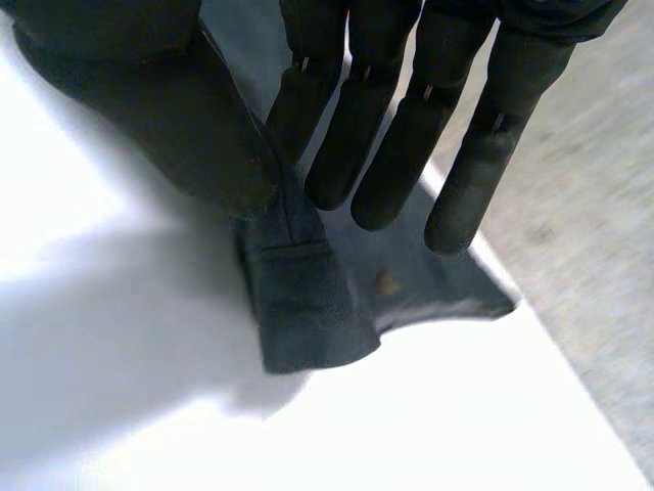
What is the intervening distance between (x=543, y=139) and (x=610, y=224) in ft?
0.468

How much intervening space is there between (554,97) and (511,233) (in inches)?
7.64

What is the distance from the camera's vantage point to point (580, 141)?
532 millimetres

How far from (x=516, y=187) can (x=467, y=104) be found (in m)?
0.147

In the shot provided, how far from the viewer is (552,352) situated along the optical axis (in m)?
0.526

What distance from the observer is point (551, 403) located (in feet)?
1.393

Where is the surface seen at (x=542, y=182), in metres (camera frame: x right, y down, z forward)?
(0.307, -0.083, 0.561)

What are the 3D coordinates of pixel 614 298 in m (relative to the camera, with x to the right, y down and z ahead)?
(0.383, 0.074, 0.524)

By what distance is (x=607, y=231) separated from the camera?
0.523m

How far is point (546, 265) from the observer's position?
0.566 meters

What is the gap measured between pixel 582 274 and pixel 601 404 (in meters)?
0.178

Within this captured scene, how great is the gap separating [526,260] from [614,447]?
0.837 feet

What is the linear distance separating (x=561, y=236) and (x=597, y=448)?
10.32 inches

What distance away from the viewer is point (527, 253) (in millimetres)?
578

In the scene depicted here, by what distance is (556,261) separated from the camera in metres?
0.559

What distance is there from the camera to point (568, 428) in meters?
0.423

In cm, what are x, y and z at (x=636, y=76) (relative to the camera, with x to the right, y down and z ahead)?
(38.8, -20.6, 49.5)

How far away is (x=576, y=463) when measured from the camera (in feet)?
1.269
